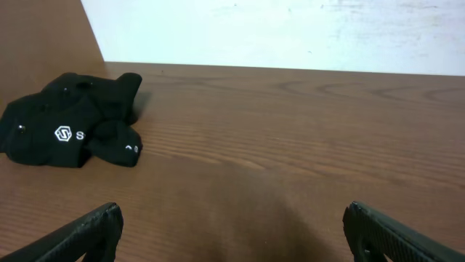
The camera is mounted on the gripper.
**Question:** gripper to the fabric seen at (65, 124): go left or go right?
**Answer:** Left

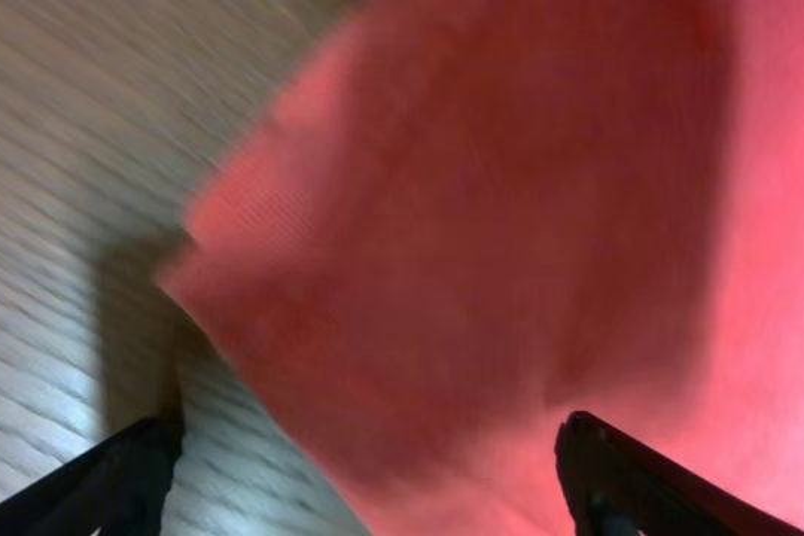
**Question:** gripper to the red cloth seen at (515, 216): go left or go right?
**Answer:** Right

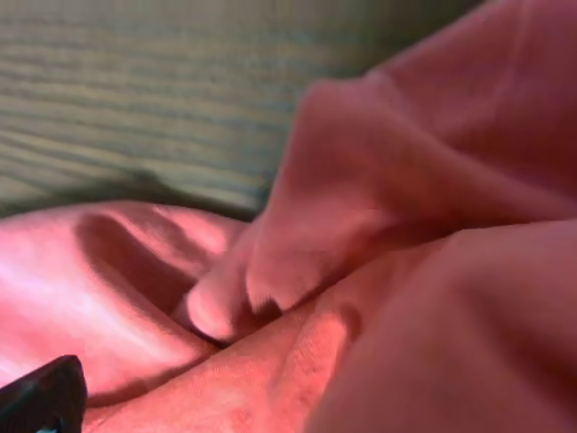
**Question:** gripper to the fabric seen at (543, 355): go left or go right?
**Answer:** Right

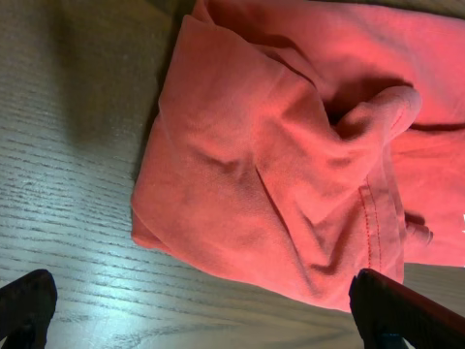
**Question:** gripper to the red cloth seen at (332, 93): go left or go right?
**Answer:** Right

